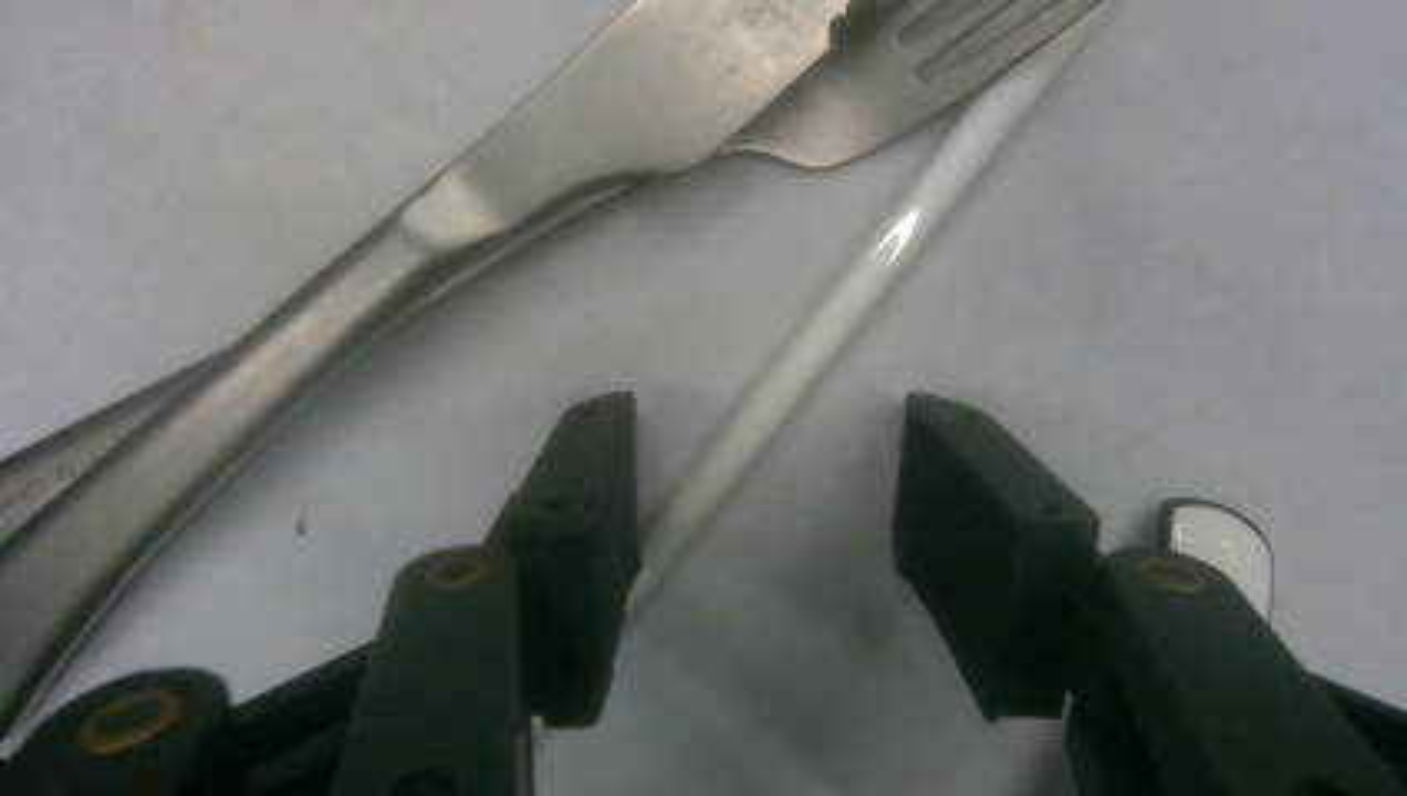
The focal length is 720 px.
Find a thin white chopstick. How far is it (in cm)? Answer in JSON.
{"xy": [831, 313], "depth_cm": 10.8}
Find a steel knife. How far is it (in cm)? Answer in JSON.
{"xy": [549, 164], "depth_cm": 9.4}
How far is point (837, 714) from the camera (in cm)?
11.0
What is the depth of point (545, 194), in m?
0.095
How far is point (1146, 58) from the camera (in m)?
0.106
